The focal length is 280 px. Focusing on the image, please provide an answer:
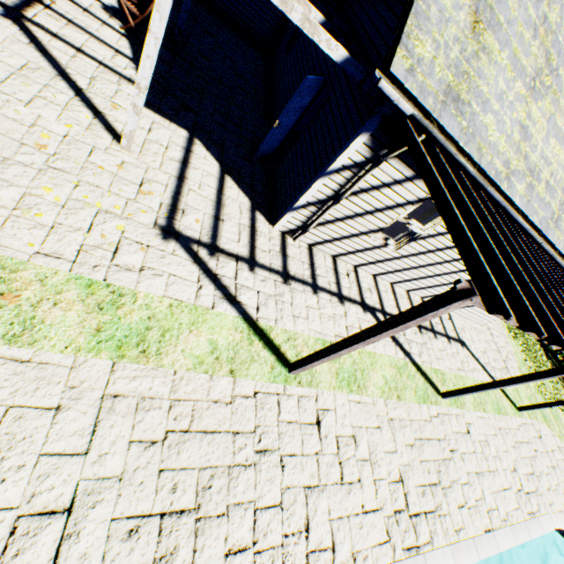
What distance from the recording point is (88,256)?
3.74m

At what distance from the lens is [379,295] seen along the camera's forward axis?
25.4ft

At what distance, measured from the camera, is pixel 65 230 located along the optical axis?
3727 millimetres

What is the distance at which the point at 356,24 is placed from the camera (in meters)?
5.98

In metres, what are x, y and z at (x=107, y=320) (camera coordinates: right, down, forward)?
(-2.18, 0.48, 3.51)

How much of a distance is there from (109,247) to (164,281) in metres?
0.86

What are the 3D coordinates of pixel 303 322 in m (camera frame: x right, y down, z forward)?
(0.42, 0.78, 5.52)

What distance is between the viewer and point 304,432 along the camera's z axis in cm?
438

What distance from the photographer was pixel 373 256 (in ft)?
24.1

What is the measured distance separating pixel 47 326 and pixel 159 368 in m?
1.29

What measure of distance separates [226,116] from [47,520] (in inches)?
325

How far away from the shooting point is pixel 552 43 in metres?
5.32

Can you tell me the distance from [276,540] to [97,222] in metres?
4.80

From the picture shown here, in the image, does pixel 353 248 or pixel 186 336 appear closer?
pixel 186 336

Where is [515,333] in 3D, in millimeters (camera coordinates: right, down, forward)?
(11165, 2469, 13508)

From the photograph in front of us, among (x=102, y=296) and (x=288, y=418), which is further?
(x=288, y=418)

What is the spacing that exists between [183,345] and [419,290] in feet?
24.9

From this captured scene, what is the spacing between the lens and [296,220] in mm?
6203

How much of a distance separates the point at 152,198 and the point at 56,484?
13.0 ft

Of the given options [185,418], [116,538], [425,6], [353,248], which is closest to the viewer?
[116,538]

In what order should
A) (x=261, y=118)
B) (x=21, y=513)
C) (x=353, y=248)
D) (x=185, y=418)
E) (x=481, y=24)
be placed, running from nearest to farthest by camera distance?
1. (x=21, y=513)
2. (x=185, y=418)
3. (x=481, y=24)
4. (x=353, y=248)
5. (x=261, y=118)

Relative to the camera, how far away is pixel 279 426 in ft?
13.7
